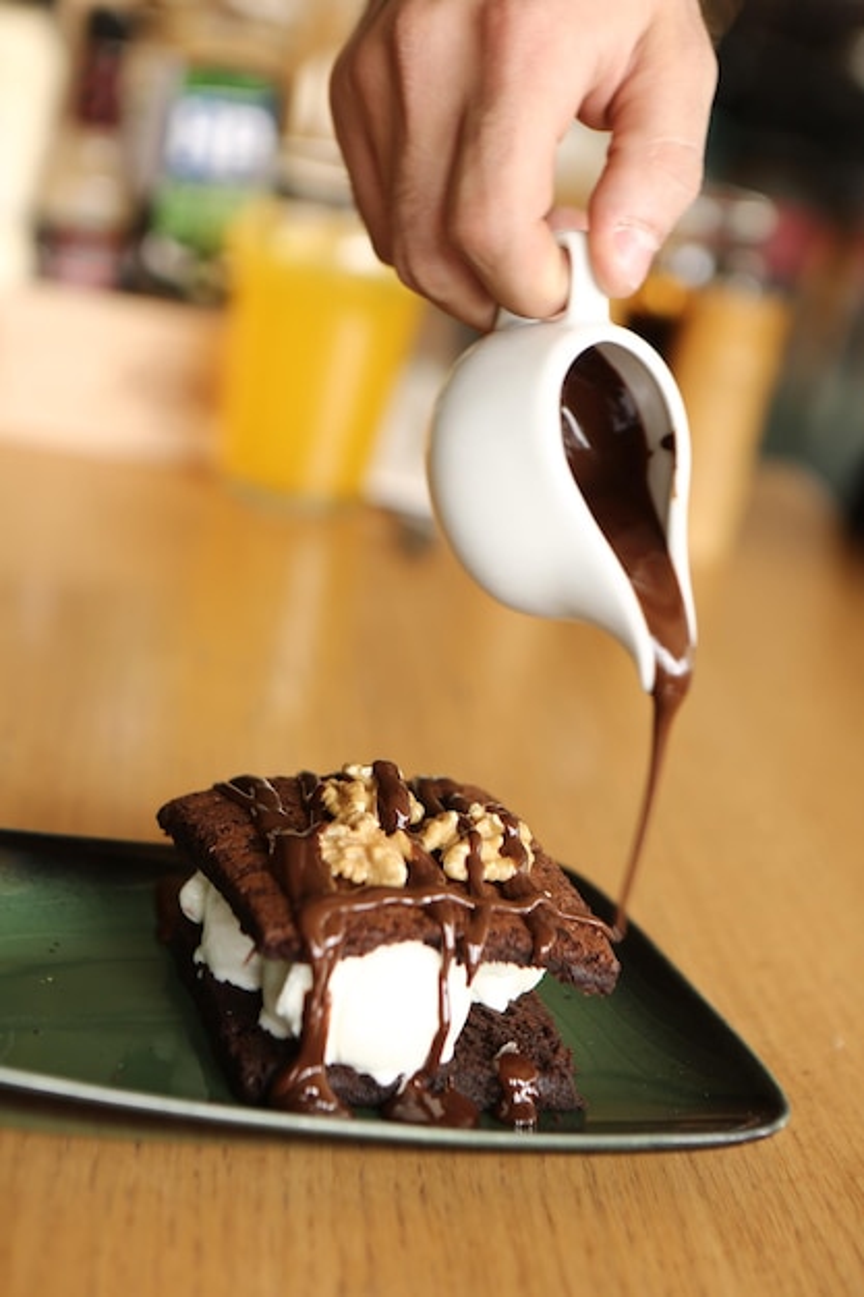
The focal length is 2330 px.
The camera sees the brownie at (378, 900) at a depth of 42.3 cm.
The actual distance between the brownie at (378, 900) and the walnut at (461, 844) is close to 2.8 cm.
The segment joining the spot at pixel (724, 231) and the glass of orange juice at (309, 353) has a length of 18.2 cm.
